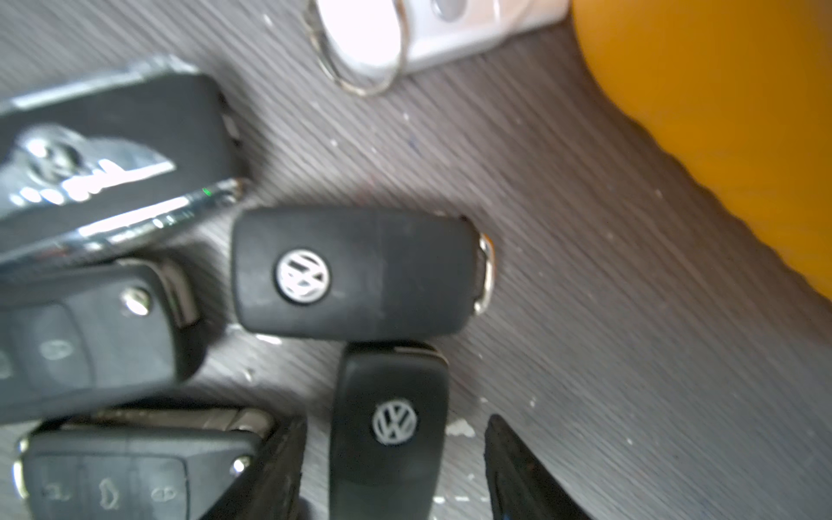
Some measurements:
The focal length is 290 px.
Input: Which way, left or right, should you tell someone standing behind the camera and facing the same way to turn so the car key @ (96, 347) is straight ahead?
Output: left
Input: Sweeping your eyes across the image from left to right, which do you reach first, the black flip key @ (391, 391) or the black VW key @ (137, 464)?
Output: the black VW key
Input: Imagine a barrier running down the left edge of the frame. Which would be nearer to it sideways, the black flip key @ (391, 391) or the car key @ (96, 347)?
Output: the car key
